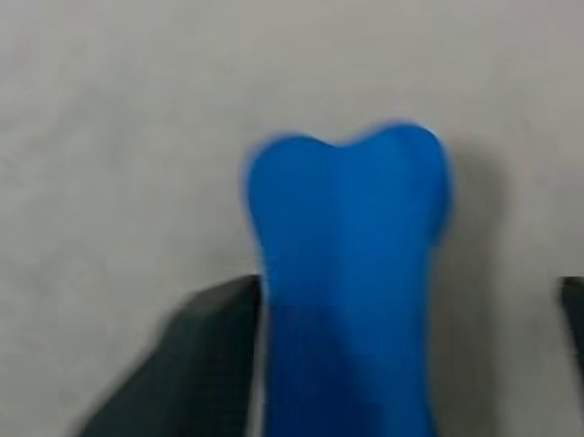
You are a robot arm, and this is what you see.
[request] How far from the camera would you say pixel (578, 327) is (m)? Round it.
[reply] 0.09 m
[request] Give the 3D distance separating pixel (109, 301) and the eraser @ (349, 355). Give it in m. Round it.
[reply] 0.05 m
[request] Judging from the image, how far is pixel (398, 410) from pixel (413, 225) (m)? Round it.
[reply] 0.03 m
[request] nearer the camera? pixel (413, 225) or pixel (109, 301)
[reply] pixel (413, 225)
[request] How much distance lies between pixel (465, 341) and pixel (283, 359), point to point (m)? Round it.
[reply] 0.04 m
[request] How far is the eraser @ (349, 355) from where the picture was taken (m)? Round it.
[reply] 0.09 m
